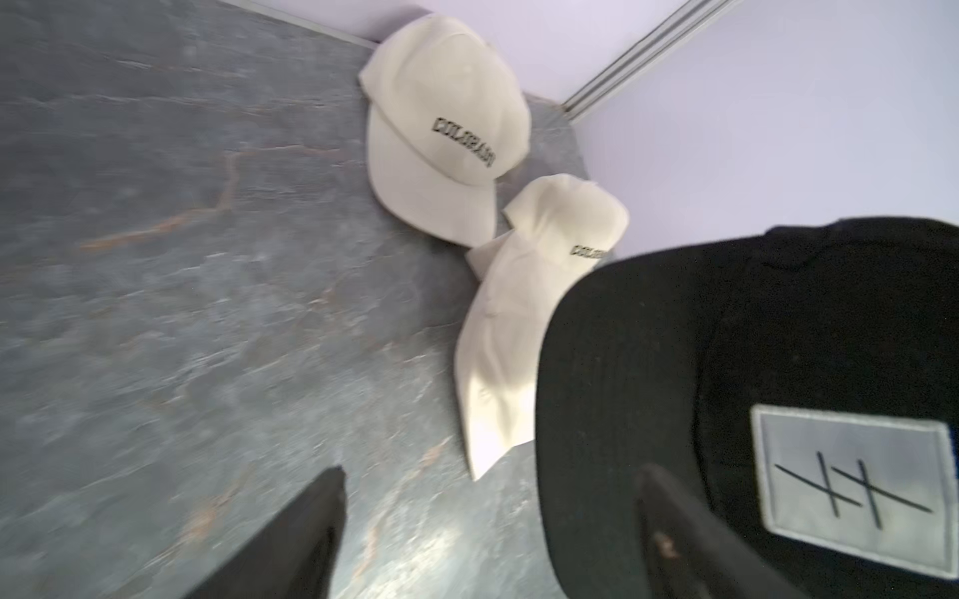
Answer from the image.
For the fingers to line up with the cap @ (447, 136), the hand should shift 3.8 cm left.
From where the picture was taken, the cap @ (447, 136) is about 36.1 cm away.
